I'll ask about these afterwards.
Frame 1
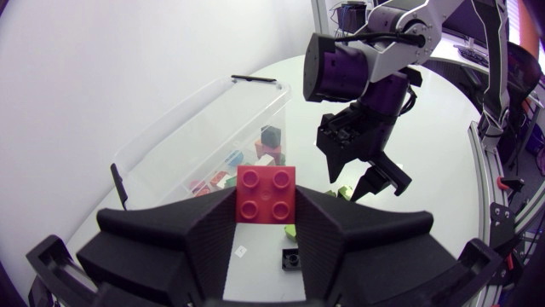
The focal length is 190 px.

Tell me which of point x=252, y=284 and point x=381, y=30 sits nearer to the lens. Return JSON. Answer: {"result": "point x=381, y=30"}
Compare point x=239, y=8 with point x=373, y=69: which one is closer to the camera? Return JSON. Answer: {"result": "point x=373, y=69"}
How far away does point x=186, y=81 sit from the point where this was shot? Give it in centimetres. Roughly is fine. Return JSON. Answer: {"result_cm": 62}
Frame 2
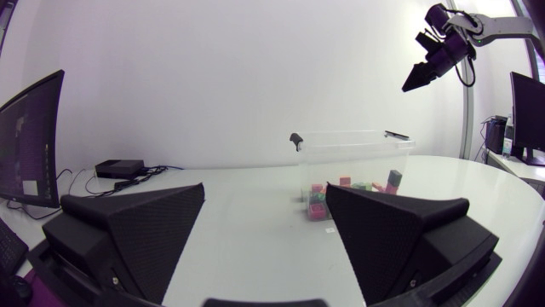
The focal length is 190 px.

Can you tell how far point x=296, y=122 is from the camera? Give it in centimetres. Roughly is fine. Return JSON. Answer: {"result_cm": 79}
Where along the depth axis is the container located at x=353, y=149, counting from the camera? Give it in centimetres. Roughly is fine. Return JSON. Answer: {"result_cm": 34}
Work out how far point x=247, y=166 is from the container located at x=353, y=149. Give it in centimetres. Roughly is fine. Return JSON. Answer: {"result_cm": 55}
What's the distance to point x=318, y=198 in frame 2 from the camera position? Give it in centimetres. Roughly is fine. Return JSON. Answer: {"result_cm": 38}
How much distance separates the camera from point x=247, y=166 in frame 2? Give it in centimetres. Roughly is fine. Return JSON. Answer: {"result_cm": 82}
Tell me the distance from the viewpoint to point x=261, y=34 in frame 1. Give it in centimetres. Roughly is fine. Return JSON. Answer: {"result_cm": 85}
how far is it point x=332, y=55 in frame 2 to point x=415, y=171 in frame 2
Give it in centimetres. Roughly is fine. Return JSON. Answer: {"result_cm": 60}
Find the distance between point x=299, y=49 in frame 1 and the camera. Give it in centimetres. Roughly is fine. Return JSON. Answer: {"result_cm": 115}
